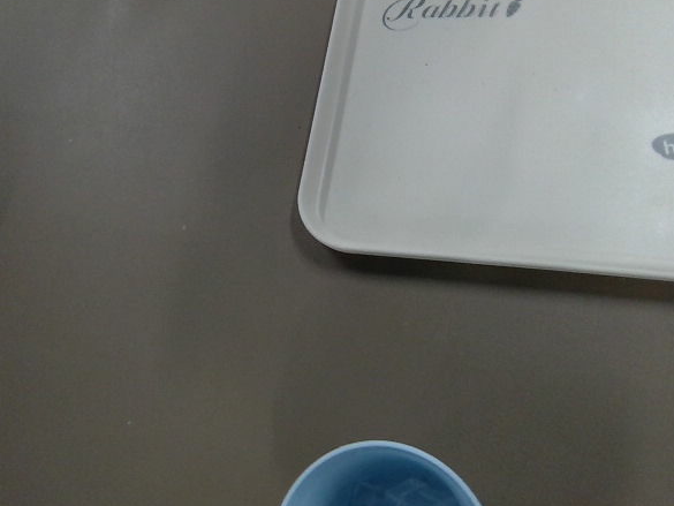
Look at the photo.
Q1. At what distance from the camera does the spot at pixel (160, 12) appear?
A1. Approximately 397 mm.

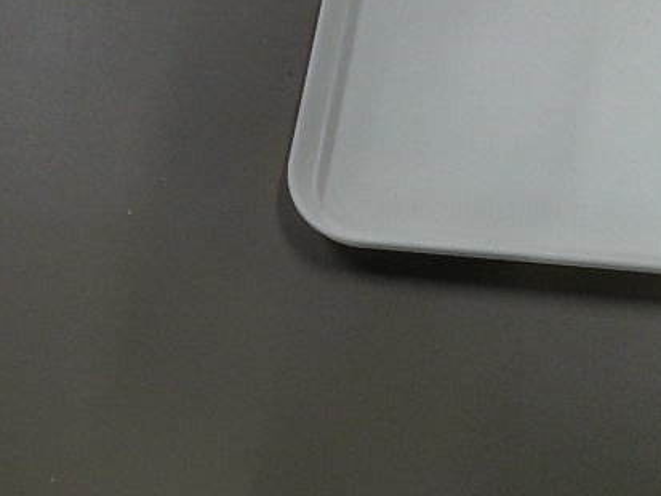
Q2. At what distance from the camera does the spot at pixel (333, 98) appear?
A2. Approximately 328 mm.

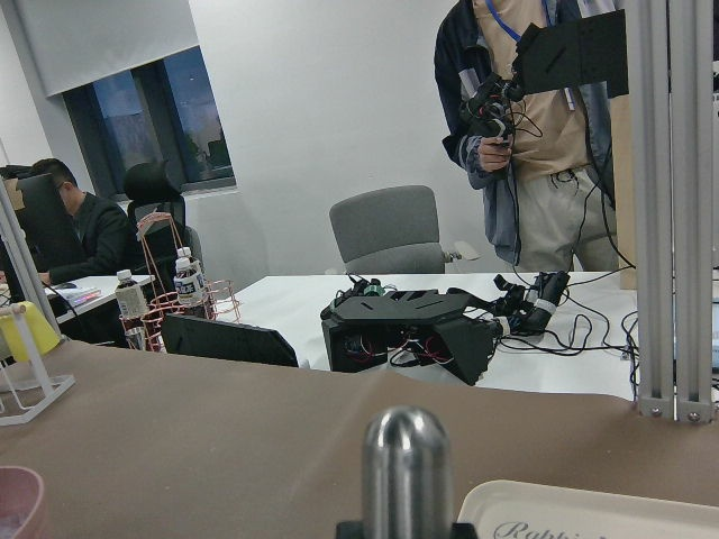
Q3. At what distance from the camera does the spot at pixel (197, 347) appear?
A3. Approximately 1013 mm.

